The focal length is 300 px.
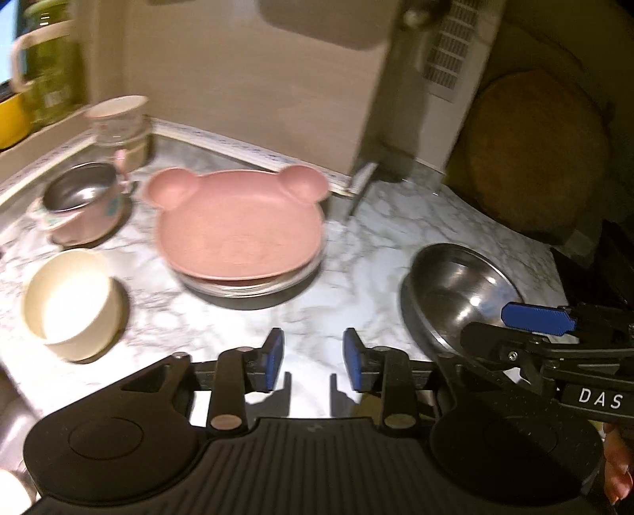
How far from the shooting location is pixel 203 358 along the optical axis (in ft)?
0.86

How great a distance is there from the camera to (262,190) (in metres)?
0.38

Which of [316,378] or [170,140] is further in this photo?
[170,140]

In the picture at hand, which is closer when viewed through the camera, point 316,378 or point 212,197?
point 316,378

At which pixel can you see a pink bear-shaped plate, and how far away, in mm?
(238, 226), 357 mm

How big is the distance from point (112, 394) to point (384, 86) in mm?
428

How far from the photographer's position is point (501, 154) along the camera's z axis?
49.3 centimetres

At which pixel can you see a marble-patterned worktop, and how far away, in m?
[349,277], 0.375 m

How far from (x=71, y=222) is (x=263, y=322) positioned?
0.26m

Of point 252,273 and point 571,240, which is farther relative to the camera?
point 571,240

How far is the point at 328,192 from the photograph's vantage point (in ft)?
1.26

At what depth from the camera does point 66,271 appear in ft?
0.78

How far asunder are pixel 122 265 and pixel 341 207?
12.19 inches

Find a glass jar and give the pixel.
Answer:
[119, 127]

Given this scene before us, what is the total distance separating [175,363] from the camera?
8.6 centimetres

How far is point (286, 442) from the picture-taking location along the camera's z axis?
54mm

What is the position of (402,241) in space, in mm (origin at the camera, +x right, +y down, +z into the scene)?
(134, -33, 455)

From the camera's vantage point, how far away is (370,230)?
0.46 metres

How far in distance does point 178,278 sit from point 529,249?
688 mm

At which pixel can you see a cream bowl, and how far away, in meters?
[71, 305], 0.250 meters

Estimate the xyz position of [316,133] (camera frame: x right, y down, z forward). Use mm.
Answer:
(-2, -177, 383)
